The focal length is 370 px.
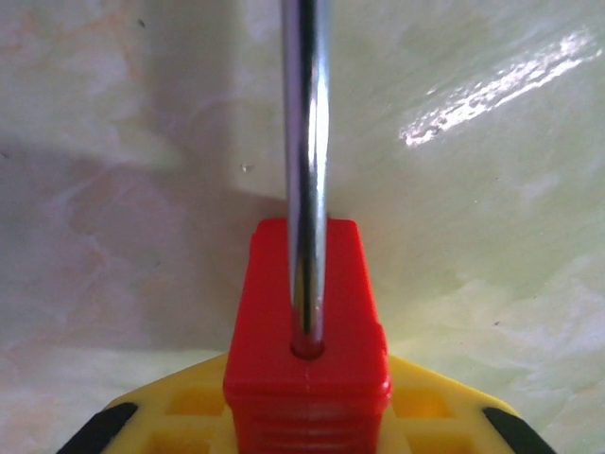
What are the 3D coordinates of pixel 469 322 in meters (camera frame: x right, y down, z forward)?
(0.043, 0.024, 0.094)

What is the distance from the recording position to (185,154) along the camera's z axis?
2.66 inches

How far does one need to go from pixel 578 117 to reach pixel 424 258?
0.126 feet

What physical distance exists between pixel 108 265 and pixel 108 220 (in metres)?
0.01

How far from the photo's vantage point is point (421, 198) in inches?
2.91

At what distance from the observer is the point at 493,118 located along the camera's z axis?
2.58 inches

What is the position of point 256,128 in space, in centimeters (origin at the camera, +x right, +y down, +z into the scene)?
(-0.8, -1.7, 6.5)

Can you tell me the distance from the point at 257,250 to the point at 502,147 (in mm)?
49

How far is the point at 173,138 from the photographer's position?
66 mm

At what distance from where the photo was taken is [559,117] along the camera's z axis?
0.07 meters

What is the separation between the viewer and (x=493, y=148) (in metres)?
0.07

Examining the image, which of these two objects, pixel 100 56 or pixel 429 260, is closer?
pixel 100 56

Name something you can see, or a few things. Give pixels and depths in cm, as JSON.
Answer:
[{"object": "padlock", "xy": [307, 313], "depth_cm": 5.1}]

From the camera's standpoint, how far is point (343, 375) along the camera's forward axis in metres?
0.05

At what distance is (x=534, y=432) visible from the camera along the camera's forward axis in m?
0.06

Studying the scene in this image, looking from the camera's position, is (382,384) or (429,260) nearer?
(382,384)

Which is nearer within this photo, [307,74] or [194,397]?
[307,74]

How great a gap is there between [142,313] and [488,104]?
87 millimetres
